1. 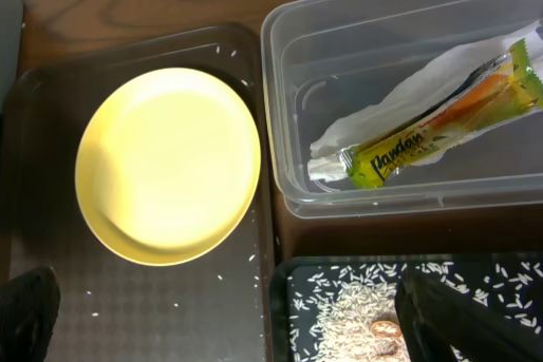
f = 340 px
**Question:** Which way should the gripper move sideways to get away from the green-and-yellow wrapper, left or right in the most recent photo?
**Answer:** left

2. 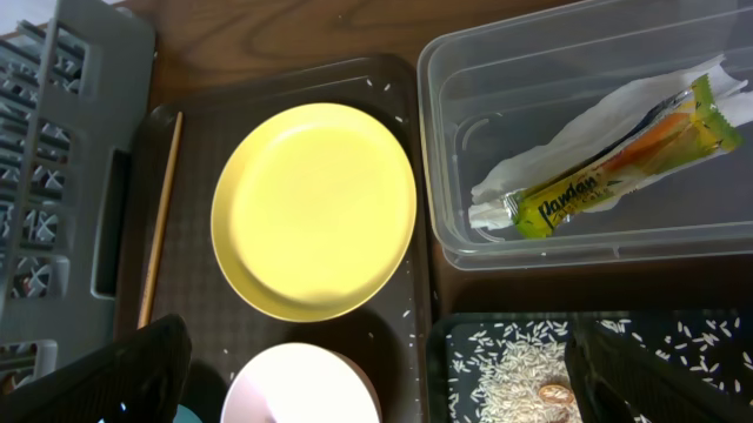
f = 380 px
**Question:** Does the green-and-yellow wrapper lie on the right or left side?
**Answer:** right

